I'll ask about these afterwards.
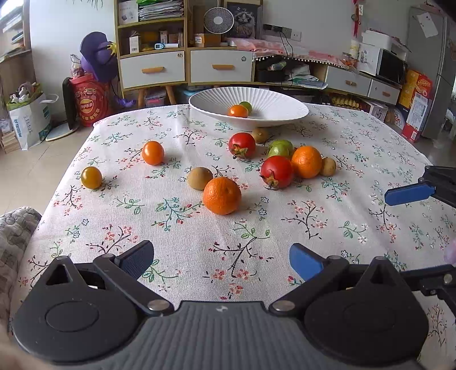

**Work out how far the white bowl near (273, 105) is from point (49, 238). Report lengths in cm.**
41.0 cm.

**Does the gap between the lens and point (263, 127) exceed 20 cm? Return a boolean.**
True

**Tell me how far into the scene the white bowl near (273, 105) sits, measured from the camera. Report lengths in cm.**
37.2 cm.

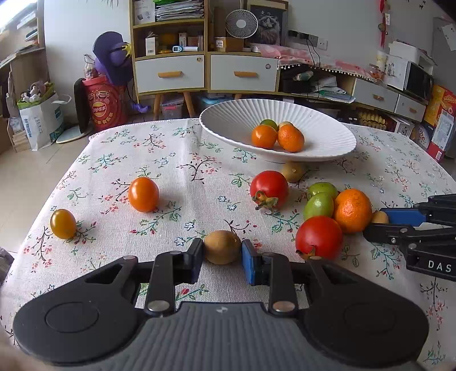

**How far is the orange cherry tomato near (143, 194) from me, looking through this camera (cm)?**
17.6 cm.

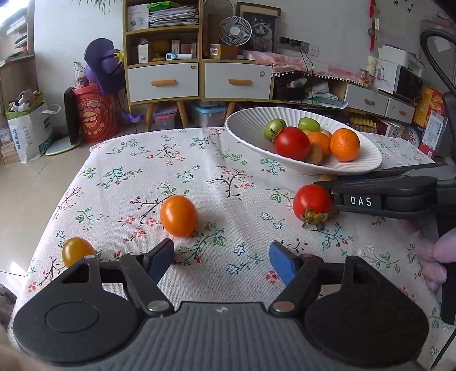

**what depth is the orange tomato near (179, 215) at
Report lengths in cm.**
15.2 cm.

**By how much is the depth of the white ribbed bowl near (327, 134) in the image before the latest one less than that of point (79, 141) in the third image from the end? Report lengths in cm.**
68.3 cm.

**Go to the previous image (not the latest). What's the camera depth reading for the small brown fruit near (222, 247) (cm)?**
13.3 cm.

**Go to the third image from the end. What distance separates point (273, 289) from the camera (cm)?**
14.7 cm.

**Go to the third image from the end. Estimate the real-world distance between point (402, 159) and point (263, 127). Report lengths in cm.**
30.6 cm.

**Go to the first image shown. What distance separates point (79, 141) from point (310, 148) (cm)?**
115.4 cm.

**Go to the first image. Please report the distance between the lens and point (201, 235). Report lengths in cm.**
18.5 cm.

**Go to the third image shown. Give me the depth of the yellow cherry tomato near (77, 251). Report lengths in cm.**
11.9 cm.

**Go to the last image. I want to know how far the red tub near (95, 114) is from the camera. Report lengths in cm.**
93.2 cm.

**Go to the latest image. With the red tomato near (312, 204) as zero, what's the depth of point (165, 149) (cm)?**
11.3 cm.

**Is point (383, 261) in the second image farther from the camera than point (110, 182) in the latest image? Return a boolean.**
False

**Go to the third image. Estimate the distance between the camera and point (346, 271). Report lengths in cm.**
7.4 cm.

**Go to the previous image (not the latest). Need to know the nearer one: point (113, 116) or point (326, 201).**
Point (326, 201).

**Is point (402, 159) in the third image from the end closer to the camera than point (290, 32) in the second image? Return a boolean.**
True

